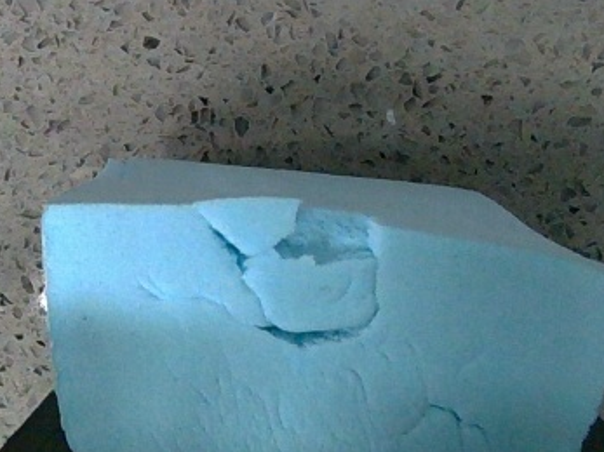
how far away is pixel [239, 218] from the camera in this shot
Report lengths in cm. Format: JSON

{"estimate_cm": 7.0}

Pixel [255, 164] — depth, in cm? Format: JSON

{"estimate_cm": 13.4}

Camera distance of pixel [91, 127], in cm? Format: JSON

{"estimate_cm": 13.4}

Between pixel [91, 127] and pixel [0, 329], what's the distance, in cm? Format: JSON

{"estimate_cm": 4.7}

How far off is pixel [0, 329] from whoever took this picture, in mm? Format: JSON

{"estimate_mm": 140}

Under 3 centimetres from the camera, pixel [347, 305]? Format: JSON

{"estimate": false}

